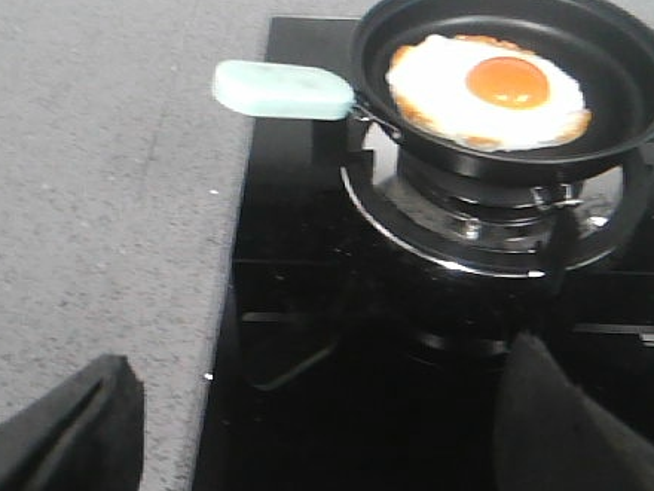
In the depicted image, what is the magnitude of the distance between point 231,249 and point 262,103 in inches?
4.62

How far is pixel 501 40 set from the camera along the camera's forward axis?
0.424 meters

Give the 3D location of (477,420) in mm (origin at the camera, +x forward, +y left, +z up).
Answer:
(326, -68, -78)

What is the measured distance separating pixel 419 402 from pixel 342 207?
0.131 m

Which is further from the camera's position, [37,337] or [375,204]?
[375,204]

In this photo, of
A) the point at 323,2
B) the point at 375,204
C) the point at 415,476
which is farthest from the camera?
the point at 323,2

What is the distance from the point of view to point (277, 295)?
1.229 ft

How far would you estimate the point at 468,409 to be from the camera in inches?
12.97

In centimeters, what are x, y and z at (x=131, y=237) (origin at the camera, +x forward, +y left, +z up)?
(40.5, 10.8, 0.5)

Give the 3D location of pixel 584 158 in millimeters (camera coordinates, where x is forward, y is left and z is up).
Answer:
(317, -112, 38)

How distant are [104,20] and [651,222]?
41.4 centimetres

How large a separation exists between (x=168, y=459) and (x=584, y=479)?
255 millimetres

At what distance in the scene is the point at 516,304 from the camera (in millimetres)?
370

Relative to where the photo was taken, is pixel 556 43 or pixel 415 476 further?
pixel 556 43

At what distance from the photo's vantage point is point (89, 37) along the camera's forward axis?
54.2 centimetres

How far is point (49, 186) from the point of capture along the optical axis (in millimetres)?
433

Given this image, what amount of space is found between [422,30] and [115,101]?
21.0cm

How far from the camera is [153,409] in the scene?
332mm

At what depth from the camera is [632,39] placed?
0.390 meters

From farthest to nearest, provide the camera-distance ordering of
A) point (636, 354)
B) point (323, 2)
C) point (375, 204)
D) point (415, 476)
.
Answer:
point (323, 2) → point (375, 204) → point (636, 354) → point (415, 476)

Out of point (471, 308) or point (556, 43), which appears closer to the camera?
point (471, 308)

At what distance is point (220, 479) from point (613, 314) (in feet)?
0.682

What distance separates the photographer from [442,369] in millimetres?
344
